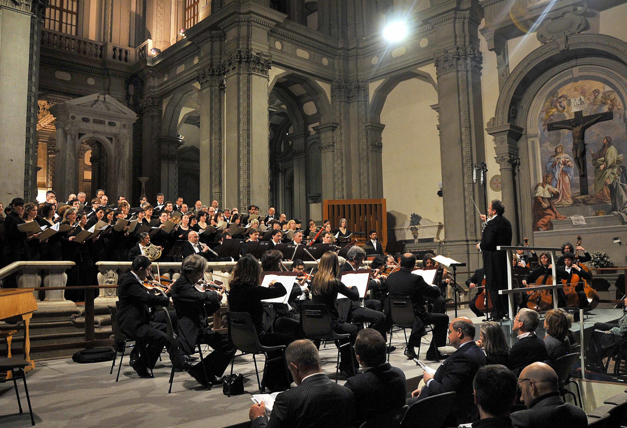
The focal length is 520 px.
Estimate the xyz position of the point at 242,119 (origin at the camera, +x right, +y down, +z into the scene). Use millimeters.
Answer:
(-2177, -2912, 15924)

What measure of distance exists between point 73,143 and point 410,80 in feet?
38.4

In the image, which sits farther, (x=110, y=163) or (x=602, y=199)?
(x=110, y=163)

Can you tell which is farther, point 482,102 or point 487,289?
point 482,102

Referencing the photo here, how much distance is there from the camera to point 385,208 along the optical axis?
17.5 metres

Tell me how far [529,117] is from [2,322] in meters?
14.3

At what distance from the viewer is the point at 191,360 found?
20.6 ft

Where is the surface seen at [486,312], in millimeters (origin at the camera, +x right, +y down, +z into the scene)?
(2487, 1415, 7408)

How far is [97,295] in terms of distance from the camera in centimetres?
849

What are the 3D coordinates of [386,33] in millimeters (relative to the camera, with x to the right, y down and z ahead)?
(2469, -6117, 17482)

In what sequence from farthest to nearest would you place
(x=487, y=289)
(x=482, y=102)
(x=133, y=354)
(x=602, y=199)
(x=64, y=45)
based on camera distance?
(x=64, y=45)
(x=482, y=102)
(x=602, y=199)
(x=487, y=289)
(x=133, y=354)

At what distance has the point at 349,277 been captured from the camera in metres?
6.42

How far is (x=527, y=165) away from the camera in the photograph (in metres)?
15.4

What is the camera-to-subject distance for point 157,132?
2054cm

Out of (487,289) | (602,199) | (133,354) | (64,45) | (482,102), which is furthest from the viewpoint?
(64,45)

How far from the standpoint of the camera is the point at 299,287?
6570 millimetres

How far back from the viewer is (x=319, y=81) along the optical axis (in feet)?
61.0

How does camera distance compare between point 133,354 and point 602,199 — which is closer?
point 133,354

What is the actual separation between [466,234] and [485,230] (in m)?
8.02

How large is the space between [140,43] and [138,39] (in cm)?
20

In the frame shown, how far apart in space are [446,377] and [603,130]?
499 inches

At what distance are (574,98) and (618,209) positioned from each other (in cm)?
340

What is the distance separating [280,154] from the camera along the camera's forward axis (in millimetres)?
25689
